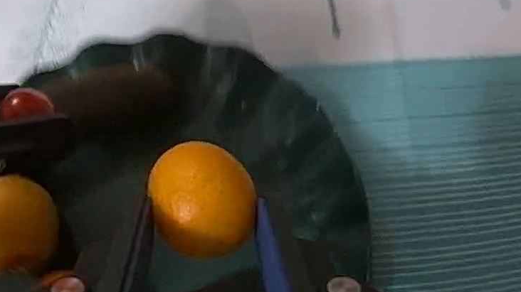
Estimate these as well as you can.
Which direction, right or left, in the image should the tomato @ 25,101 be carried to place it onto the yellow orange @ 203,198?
right
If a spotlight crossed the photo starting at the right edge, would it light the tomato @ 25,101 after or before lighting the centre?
after
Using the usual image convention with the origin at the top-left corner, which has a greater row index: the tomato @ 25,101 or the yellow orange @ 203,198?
the yellow orange
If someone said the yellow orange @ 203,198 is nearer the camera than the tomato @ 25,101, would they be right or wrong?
right
